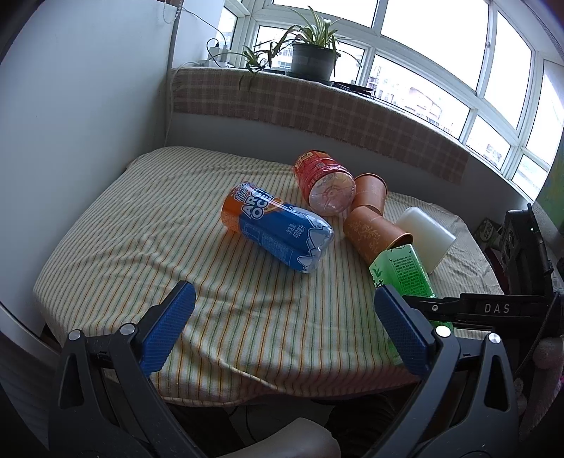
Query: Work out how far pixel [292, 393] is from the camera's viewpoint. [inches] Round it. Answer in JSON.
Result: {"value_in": 6}
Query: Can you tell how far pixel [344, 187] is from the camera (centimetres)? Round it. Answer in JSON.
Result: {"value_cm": 32}
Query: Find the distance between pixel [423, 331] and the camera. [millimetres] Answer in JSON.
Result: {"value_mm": 63}
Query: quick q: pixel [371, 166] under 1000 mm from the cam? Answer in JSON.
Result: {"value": true}
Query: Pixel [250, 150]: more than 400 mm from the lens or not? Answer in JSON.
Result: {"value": true}
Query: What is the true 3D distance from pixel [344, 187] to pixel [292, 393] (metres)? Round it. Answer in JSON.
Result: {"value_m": 0.28}
